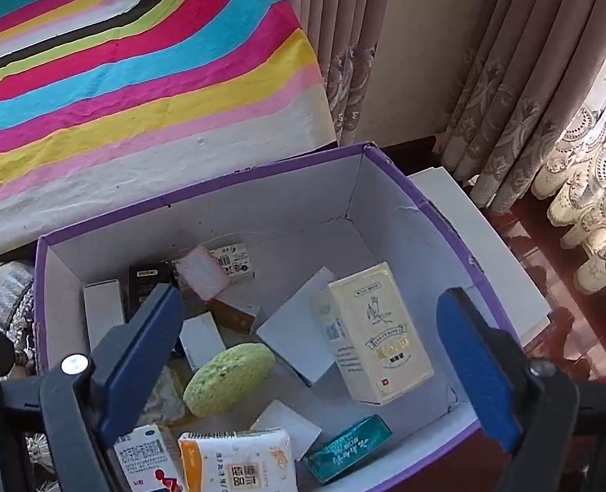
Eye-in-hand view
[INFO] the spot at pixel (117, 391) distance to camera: 2.9 inches
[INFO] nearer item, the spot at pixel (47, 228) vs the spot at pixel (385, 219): The spot at pixel (47, 228)
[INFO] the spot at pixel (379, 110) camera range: 35.6 inches
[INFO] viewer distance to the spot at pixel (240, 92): 13.8 inches
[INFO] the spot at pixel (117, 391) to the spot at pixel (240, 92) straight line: 13.2 inches
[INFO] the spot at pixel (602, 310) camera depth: 34.8 inches
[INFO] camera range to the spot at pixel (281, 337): 12.0 inches
